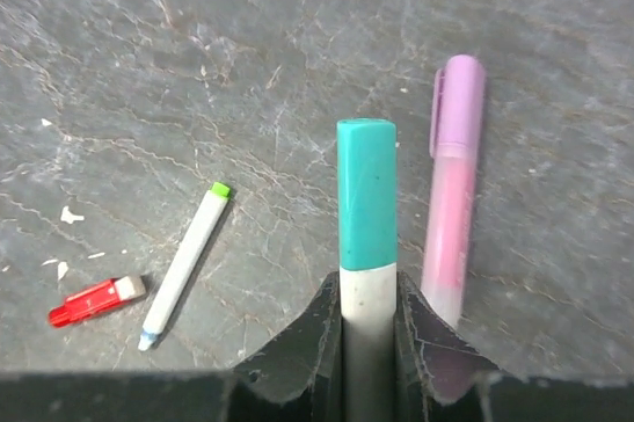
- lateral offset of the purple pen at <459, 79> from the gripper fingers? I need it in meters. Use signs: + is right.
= 0.037
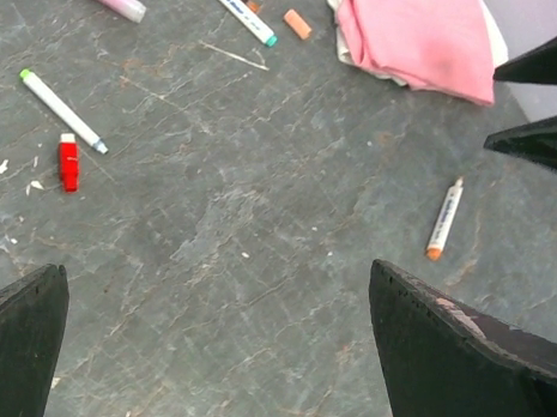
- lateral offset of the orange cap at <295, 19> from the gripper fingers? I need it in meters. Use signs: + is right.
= 0.075
